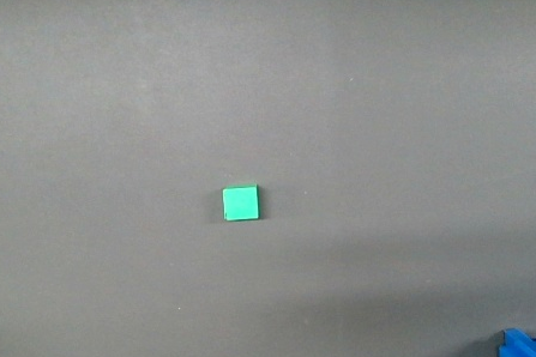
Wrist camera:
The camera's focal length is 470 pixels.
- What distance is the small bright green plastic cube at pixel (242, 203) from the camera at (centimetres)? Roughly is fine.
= 54
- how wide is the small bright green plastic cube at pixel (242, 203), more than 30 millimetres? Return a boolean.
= True
